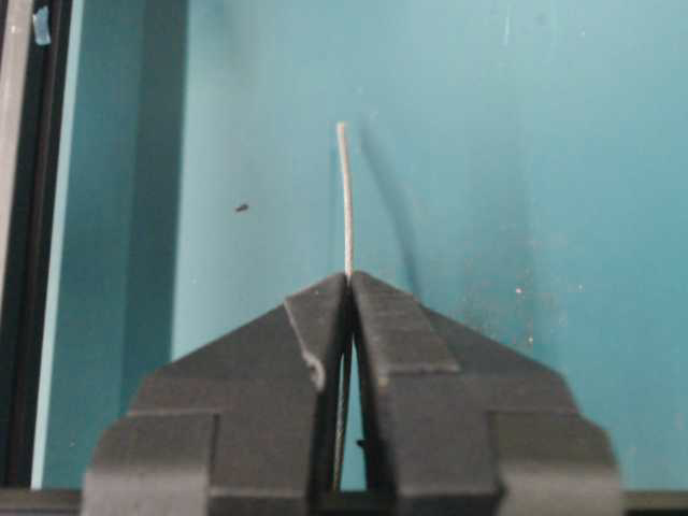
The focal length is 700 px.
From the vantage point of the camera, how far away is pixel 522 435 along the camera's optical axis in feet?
0.260

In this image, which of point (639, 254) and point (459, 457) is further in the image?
point (639, 254)

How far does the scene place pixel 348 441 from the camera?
18.6 centimetres

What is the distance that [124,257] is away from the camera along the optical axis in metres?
0.199

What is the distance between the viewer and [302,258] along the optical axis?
19.7cm

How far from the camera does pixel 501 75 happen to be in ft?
0.670

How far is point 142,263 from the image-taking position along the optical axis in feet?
0.651

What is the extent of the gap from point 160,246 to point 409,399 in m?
0.128

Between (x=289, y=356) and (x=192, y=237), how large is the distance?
0.343 ft

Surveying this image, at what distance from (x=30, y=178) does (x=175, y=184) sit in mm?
42

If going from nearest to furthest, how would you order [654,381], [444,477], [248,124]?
[444,477] → [654,381] → [248,124]

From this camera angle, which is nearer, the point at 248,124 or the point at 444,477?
the point at 444,477

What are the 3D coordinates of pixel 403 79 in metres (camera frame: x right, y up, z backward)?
(0.019, 0.056, -0.206)

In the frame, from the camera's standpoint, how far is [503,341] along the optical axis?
19.0 cm

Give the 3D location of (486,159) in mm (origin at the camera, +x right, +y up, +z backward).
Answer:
(42, 31, -200)

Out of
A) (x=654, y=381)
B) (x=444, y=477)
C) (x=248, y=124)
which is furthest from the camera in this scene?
(x=248, y=124)

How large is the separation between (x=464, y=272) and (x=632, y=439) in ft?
0.201

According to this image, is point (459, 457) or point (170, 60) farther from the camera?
point (170, 60)

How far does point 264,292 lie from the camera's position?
0.195 m

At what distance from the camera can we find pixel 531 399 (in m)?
0.086

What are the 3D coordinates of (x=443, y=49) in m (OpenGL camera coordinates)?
(0.031, 0.065, -0.207)

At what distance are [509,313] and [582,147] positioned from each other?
5.2cm

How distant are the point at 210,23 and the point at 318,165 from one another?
57 millimetres
